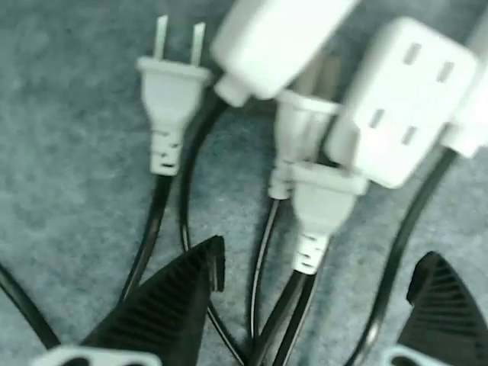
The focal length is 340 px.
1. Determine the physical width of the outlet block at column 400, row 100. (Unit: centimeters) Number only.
3.1
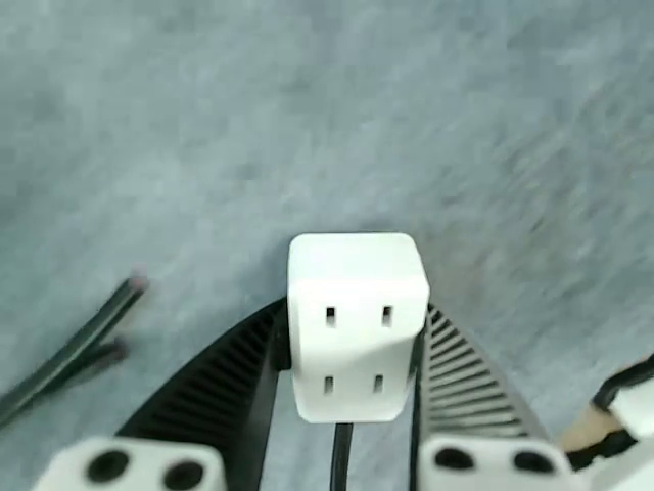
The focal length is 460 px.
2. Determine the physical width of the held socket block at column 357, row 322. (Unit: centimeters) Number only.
3.1
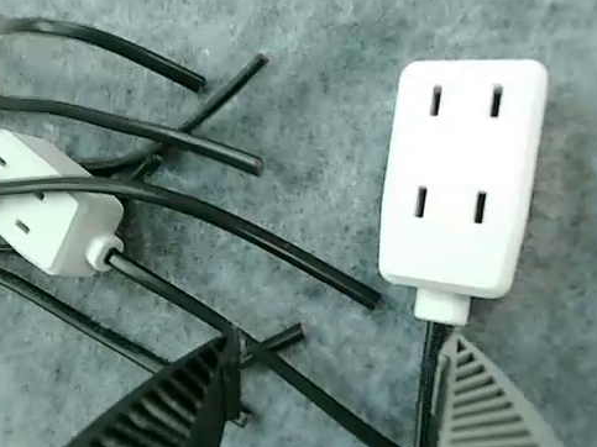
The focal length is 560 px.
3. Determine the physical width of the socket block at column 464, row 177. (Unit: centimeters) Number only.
3.0
